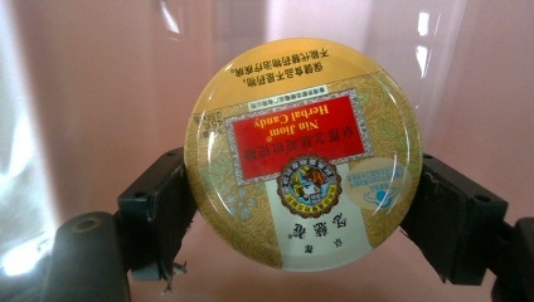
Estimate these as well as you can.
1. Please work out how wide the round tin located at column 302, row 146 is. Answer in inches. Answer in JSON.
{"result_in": 2.7}
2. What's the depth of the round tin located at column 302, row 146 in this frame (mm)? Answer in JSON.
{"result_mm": 79}
